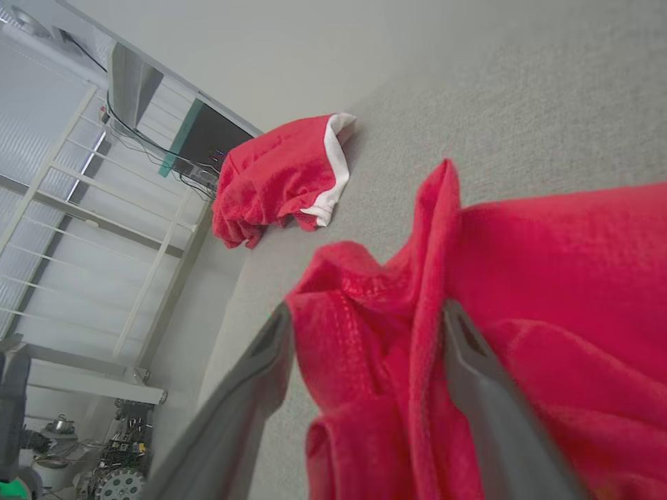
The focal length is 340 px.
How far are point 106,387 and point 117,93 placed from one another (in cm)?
156.5

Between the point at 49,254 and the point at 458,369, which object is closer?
the point at 458,369

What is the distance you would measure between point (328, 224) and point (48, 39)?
1.69 metres

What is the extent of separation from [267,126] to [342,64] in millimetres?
345

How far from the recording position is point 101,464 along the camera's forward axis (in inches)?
61.91

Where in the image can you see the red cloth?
[613,278]

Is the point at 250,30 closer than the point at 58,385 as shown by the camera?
Yes

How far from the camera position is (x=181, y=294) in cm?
291.1

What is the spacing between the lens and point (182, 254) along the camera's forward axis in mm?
2909

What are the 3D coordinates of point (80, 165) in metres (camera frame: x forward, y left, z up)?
(2.561, 1.764, 0.586)

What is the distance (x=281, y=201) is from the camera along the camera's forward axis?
1.206 feet

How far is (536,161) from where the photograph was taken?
0.501 feet

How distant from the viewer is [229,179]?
18.17 inches

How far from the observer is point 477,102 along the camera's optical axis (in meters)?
0.21

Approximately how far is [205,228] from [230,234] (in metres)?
2.59

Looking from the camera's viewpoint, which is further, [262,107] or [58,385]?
[58,385]

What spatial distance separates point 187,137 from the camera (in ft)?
6.16

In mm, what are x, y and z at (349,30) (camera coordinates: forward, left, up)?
(681, -32, 420)
